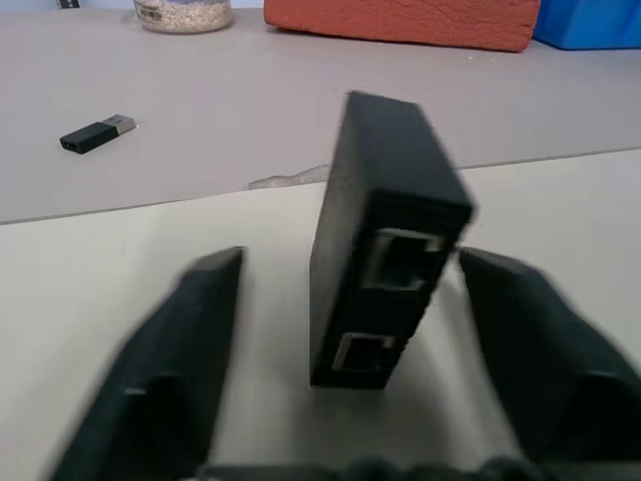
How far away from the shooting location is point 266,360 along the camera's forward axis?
3.73 inches

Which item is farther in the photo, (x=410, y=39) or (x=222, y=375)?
(x=410, y=39)

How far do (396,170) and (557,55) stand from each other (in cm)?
37.9

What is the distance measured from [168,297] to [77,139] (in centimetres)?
14.5

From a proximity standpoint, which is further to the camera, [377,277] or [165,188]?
[165,188]

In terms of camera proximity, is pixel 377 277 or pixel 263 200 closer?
pixel 377 277

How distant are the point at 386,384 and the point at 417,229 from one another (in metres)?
0.043

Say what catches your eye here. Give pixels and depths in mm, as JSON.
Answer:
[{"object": "small black box", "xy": [385, 250], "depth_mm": 66}]

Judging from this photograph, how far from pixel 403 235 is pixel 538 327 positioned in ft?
0.104

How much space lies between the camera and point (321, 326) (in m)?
0.085

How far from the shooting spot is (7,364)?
0.093 meters

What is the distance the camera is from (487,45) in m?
0.344

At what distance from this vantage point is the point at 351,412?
0.283 feet

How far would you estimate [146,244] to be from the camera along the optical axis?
0.419 ft

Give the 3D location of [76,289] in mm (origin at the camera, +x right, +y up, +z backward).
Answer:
(-69, -14, -111)

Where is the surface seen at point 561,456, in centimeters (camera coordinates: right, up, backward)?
(4.2, -3.7, -6.8)

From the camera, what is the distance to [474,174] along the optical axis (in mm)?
172

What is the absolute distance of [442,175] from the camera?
0.067 meters
